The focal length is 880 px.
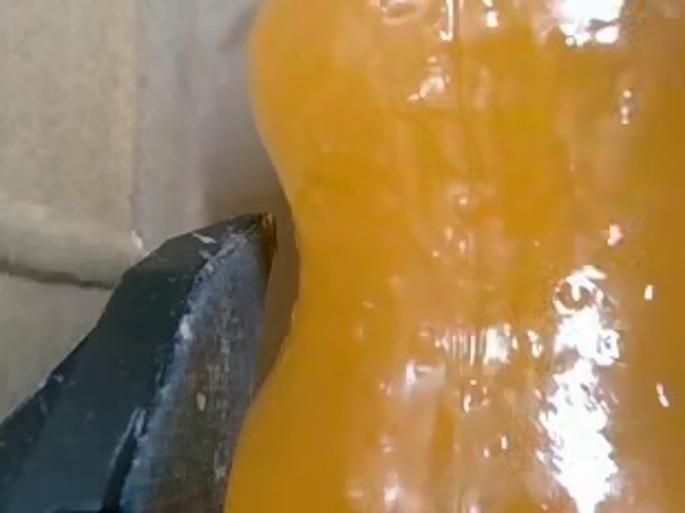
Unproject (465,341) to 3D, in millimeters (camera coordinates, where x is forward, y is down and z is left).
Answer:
(77, 7, -11)

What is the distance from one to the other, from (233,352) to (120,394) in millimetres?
20

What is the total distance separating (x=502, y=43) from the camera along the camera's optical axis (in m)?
0.073

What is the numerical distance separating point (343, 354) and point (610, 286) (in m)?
0.025

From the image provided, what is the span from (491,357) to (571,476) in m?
0.012

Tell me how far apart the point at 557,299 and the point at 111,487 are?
3.9 centimetres

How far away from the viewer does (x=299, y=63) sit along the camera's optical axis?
0.084 metres

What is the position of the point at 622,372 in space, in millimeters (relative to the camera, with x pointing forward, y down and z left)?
(74, 10, -24)

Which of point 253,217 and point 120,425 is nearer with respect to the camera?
point 120,425

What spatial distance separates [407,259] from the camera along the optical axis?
0.262ft

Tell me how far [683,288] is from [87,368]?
5.1 cm

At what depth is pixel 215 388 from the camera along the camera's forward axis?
0.084 meters

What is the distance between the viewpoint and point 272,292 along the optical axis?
0.101 metres

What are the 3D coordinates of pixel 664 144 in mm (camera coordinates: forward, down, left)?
(74, -10, -28)

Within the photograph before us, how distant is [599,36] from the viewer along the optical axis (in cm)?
7.2

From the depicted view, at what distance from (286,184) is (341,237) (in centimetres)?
1.0

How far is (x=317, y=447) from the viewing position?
7.9 cm

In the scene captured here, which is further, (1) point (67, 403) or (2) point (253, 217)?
(2) point (253, 217)

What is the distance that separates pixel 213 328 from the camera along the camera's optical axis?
0.083 m

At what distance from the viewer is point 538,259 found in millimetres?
77
